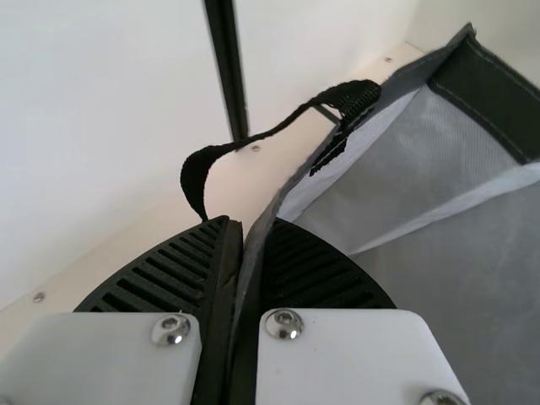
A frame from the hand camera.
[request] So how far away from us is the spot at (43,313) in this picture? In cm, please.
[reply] Around 49.5 cm.
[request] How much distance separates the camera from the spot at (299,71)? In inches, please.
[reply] About 23.3 in from the camera.
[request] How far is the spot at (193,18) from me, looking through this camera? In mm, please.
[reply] It's 388 mm away.
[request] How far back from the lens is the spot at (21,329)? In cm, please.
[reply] 48.4 cm, roughly.
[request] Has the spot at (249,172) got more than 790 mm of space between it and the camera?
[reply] nope
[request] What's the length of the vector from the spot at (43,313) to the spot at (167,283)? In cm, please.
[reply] roughly 53.8 cm
